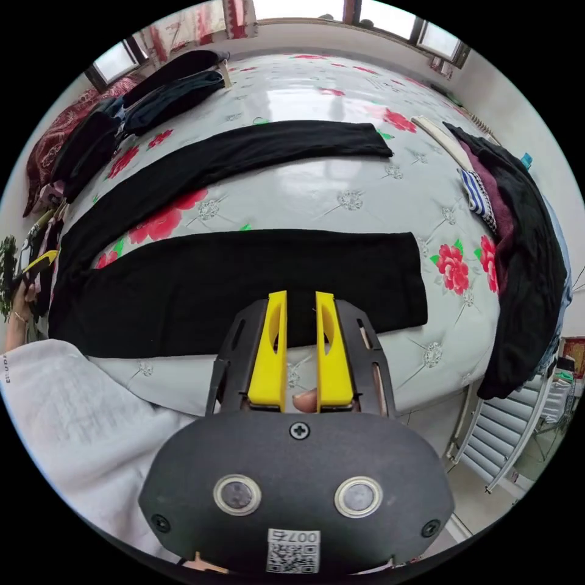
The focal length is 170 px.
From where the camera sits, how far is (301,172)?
21.0 cm

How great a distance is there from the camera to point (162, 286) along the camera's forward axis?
192 millimetres

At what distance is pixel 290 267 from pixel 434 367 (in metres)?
0.24

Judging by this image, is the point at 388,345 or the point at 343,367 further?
the point at 388,345

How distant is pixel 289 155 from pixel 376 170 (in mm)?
141

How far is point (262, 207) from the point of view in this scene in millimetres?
203

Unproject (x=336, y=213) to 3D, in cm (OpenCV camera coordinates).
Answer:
(5.6, -11.1, 20.2)

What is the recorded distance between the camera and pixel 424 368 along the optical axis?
0.18m

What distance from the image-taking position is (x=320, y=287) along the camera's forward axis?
18.8cm

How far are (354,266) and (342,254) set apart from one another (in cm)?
2.1

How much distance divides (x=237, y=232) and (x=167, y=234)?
11.8cm

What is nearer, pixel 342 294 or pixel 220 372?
pixel 220 372

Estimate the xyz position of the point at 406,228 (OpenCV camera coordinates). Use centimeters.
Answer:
(16.1, -10.1, 20.1)

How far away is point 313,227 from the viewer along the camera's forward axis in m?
0.20

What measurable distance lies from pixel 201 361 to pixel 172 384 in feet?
0.21

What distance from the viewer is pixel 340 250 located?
194 mm

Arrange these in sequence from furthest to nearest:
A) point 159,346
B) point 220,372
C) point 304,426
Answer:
point 159,346, point 220,372, point 304,426

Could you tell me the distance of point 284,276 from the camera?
0.19m

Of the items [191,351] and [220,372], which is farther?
[191,351]

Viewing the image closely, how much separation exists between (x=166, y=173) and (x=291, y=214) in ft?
0.89

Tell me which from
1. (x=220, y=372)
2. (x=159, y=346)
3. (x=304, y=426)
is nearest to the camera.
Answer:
(x=304, y=426)

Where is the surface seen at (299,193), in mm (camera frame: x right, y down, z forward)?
(8, -142, 205)

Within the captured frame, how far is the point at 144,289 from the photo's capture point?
0.19 metres
